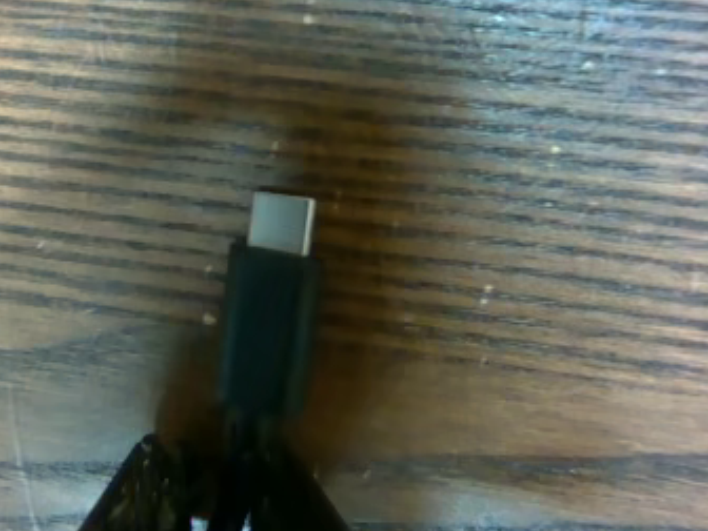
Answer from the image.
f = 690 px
Not the pixel distance, the real one: how far is the surface at (x=441, y=28) from the surface at (x=685, y=437)?
Answer: The surface at (x=441, y=28) and the surface at (x=685, y=437) are 2.4 inches apart.
Measure the straight-line distance from the surface at (x=449, y=527) to the surface at (x=424, y=266).
Answer: Between the surface at (x=449, y=527) and the surface at (x=424, y=266), the distance is 1.5 inches.
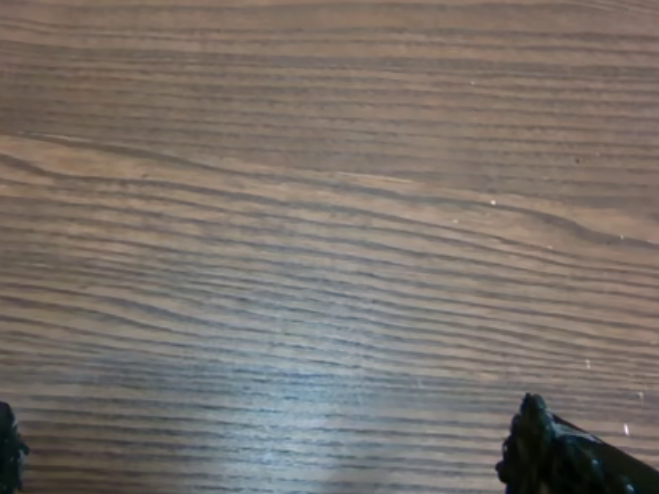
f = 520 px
Not the pixel distance, the real one: how far is the surface at (x=48, y=416) from the surface at (x=420, y=0)?
Answer: The surface at (x=48, y=416) and the surface at (x=420, y=0) are 8.9 inches apart.
Measure the straight-line distance from the surface at (x=447, y=91) to the surface at (x=526, y=40).
Answer: Between the surface at (x=447, y=91) and the surface at (x=526, y=40), the distance is 2.4 inches.
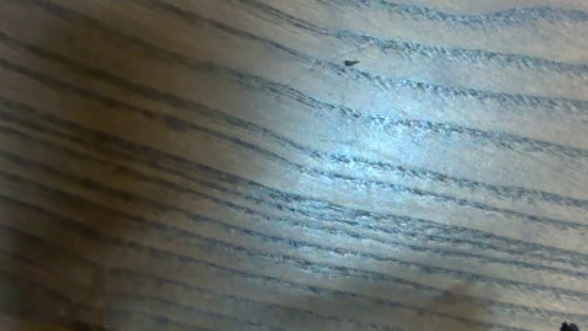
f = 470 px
Not the pixel distance, the real one: how far is the surface at (x=19, y=262) from the surface at (x=227, y=66)?
Answer: The surface at (x=19, y=262) and the surface at (x=227, y=66) are 2.2 inches apart.
Measure the straight-line distance from the surface at (x=172, y=157) to the surface at (x=5, y=174).
Answer: Between the surface at (x=172, y=157) and the surface at (x=5, y=174), the distance is 1.2 inches.
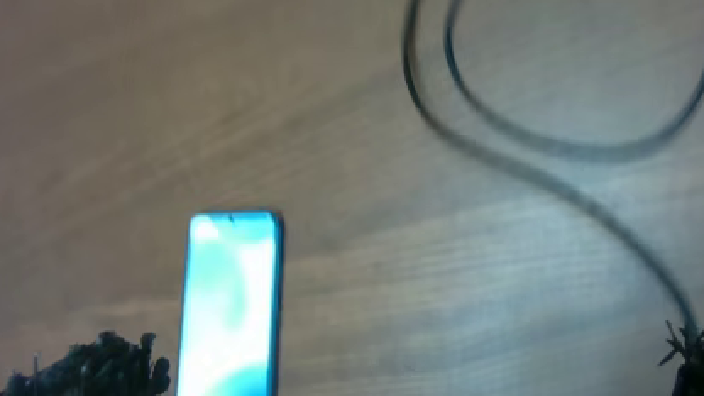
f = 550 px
Not the pixel distance, the real one: how far is the surface at (x=297, y=383) from the surface at (x=633, y=322)?
Answer: The surface at (x=297, y=383) and the surface at (x=633, y=322) are 8.5 inches apart.
Measure the straight-line distance from the surface at (x=27, y=371) to the surface at (x=456, y=121).
Answer: Between the surface at (x=27, y=371) and the surface at (x=456, y=121), the distance is 15.4 inches.
